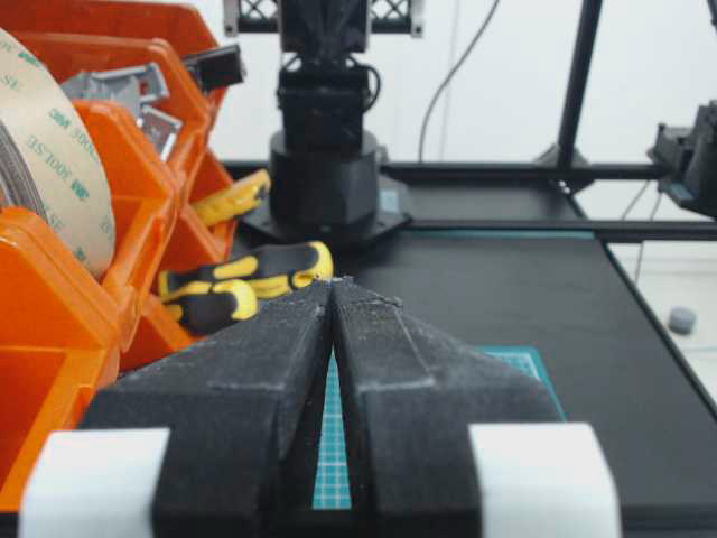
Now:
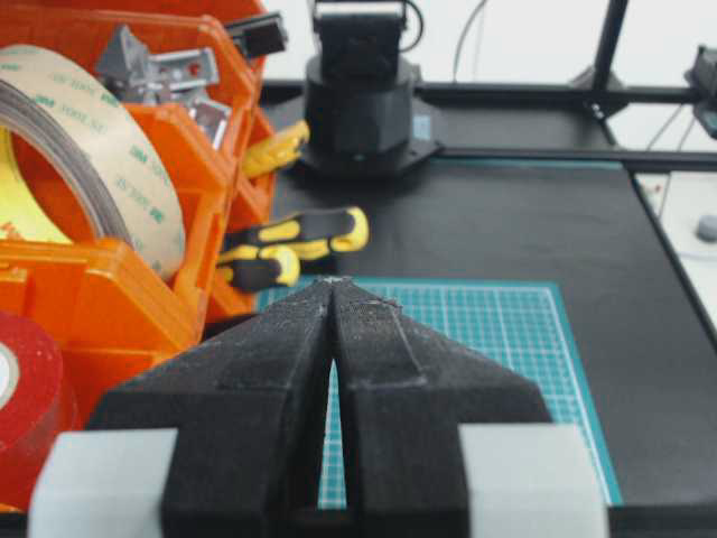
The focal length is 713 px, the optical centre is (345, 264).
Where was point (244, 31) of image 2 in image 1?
[199, 61]
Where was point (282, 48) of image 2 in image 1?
[241, 81]
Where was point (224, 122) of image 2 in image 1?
[173, 136]
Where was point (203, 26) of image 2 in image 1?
[152, 46]
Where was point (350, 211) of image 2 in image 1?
[313, 244]
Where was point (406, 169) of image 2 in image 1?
[373, 239]
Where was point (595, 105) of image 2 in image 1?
[561, 182]
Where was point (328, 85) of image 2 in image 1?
[292, 156]
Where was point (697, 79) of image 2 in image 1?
[660, 155]
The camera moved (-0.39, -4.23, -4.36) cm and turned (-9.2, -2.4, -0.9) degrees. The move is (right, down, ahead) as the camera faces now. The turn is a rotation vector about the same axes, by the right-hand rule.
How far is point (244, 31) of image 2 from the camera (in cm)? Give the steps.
In image 1: (199, 61)
Lens distortion: small
Without the rotation = (199, 61) rotated by (9.2, 2.4, 0.9) degrees = (226, -70)
Parallax in y = -70 - 31 = -101 px
Pixels from centre = -70 - 264 = -334 px
Depth = (focal length * move down - pixels from centre * move ahead) / parallax = (713 * (-4.23) - (-334) * (-4.36)) / (-101) = (-3015.99 - 1456.24) / (-101) = -4472.23 / (-101) = 44.3 cm
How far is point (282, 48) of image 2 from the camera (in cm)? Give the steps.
In image 1: (241, 81)
Lens distortion: small
Without the rotation = (241, 81) rotated by (9.2, 2.4, 0.9) degrees = (270, -48)
Parallax in y = -48 - 48 = -96 px
Pixels from centre = -48 - 264 = -312 px
Depth = (focal length * move down - pixels from centre * move ahead) / parallax = (713 * (-4.23) - (-312) * (-4.36)) / (-96) = (-3015.99 - 1360.32) / (-96) = -4376.31 / (-96) = 45.6 cm
